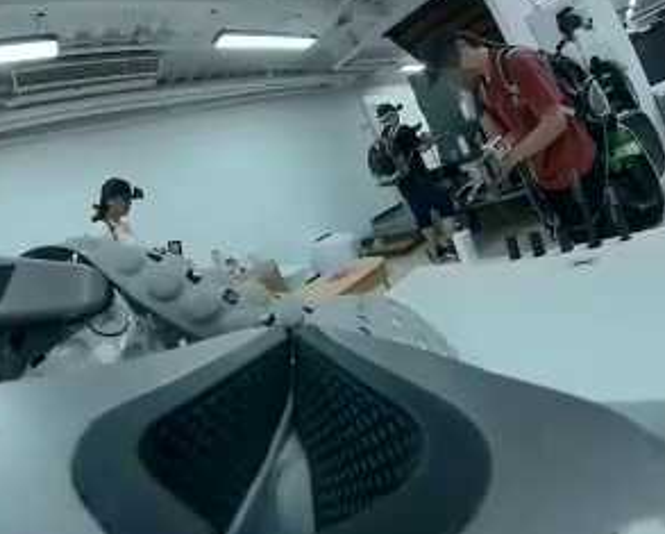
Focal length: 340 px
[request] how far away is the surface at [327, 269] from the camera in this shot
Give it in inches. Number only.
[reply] 162.6
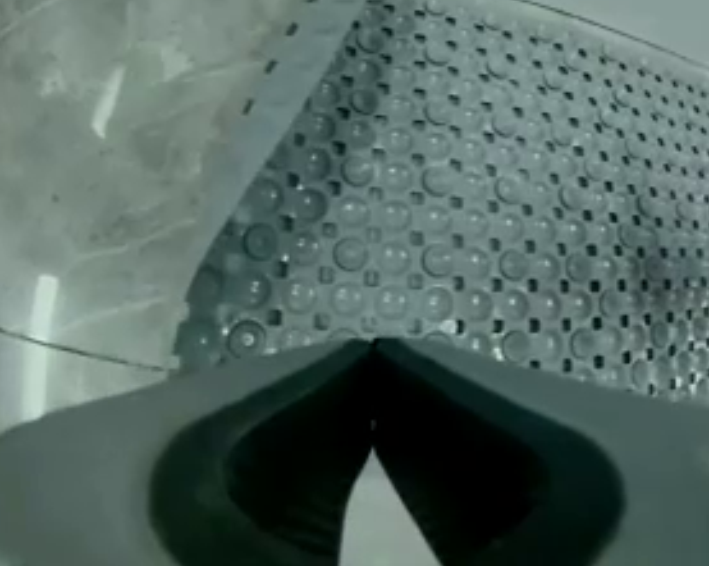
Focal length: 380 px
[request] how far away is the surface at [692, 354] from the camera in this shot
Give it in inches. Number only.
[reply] 10.8
